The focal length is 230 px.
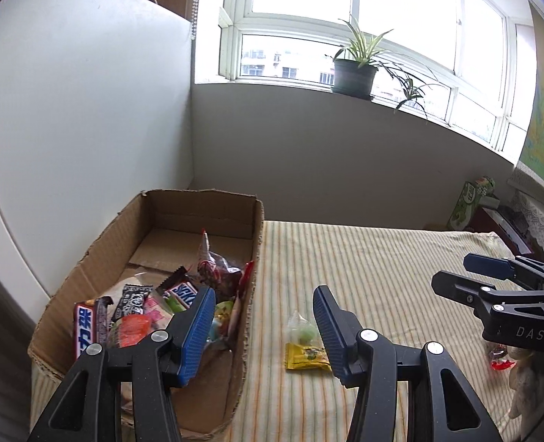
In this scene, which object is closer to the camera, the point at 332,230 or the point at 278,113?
the point at 332,230

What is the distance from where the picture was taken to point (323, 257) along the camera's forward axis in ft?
0.971

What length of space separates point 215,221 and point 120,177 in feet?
0.597

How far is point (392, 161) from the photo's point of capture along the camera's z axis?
0.718m

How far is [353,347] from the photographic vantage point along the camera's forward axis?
0.227 feet

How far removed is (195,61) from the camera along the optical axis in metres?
0.537

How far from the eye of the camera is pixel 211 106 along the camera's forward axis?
616 millimetres

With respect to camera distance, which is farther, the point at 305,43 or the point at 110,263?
the point at 305,43

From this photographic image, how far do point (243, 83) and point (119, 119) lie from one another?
1.367 feet

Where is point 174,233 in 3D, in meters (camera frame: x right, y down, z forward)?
(-0.134, 0.017, 0.300)

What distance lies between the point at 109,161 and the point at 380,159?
76.1 centimetres

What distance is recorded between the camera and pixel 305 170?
73.8 centimetres

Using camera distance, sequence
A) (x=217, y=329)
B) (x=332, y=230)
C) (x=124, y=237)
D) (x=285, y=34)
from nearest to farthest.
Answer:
(x=217, y=329) → (x=124, y=237) → (x=332, y=230) → (x=285, y=34)

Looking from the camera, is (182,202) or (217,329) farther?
(182,202)

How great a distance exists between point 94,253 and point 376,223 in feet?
2.956

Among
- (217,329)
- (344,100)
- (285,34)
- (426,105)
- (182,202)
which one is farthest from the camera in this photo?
(426,105)

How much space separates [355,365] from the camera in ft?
0.213

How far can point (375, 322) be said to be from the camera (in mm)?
218

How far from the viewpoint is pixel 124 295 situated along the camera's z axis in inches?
5.98

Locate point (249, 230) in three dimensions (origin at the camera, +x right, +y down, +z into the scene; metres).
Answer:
(-0.030, 0.012, 0.303)

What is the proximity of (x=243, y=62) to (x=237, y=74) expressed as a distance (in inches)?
3.86

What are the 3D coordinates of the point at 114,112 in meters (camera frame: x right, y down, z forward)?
(-0.232, -0.165, 0.263)

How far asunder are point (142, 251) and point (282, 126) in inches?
21.47
